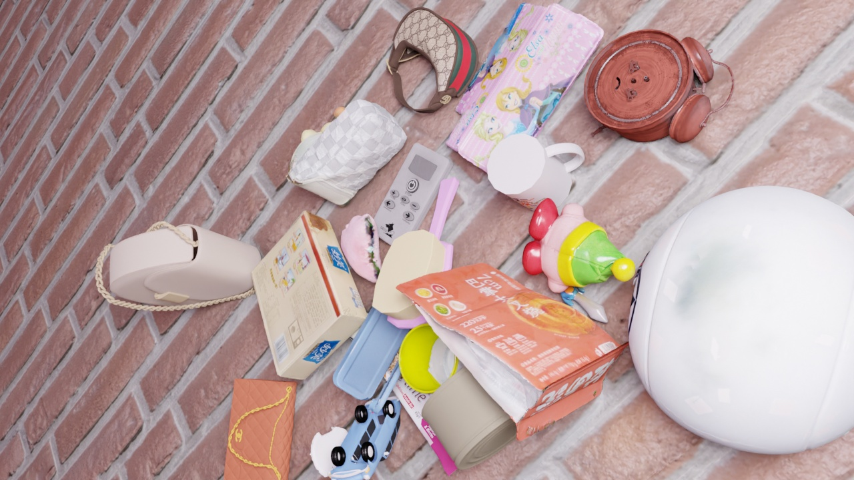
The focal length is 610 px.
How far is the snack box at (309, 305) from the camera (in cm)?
93.0
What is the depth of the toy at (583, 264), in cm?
70.7
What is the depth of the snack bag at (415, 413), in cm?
81.4
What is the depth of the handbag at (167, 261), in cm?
100.8
